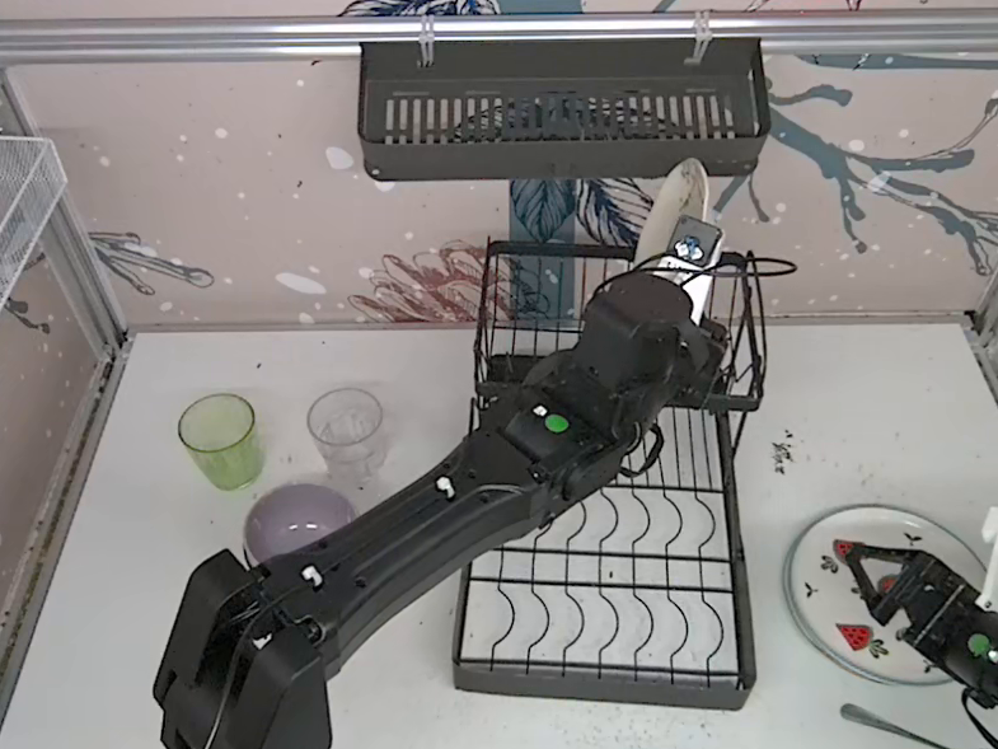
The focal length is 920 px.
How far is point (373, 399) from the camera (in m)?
1.04
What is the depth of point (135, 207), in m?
1.13
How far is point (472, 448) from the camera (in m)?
0.58
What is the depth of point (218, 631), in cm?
49.4
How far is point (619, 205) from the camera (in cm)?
114.9
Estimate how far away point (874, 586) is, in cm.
74.1
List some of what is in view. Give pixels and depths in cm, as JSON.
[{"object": "cream plate", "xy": [684, 183], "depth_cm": 87.0}, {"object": "strawberry pattern plate", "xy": [824, 593], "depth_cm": 96.3}, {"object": "lilac ceramic bowl", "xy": [275, 528], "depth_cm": 94.1}, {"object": "green glass cup", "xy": [219, 429], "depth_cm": 102.7}, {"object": "clear glass cup", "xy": [347, 424], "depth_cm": 108.9}, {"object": "black two-tier dish rack", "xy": [638, 593], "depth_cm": 96.1}]
